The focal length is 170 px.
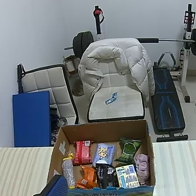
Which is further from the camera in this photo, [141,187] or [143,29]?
[143,29]

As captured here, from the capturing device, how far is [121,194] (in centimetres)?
40.1

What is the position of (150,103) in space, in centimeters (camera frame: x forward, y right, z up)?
(155.4, 49.2, -4.6)

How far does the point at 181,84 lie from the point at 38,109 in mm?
1512

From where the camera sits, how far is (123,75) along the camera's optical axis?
1298 mm

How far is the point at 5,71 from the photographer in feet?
3.186

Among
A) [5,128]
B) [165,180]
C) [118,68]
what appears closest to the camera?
[165,180]

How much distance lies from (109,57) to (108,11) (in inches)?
30.90

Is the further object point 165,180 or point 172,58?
point 172,58

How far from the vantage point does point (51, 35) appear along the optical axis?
1.541 meters

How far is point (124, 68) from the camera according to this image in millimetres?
1253

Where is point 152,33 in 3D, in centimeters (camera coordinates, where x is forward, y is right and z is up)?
(173.6, 56.4, 73.9)

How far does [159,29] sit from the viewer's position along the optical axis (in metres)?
1.685

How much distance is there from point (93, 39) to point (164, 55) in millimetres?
810

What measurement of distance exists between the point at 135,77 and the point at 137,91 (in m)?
0.114

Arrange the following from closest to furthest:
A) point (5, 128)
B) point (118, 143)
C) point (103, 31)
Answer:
point (118, 143)
point (5, 128)
point (103, 31)

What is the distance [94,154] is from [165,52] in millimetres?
1596

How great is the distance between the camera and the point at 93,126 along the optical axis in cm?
57.8

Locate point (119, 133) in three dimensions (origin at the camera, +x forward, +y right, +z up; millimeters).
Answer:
(582, 74, -124)

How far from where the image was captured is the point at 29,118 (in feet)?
3.387

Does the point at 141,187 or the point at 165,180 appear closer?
the point at 141,187

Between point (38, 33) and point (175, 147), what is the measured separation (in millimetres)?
1338

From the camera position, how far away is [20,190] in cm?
52.9
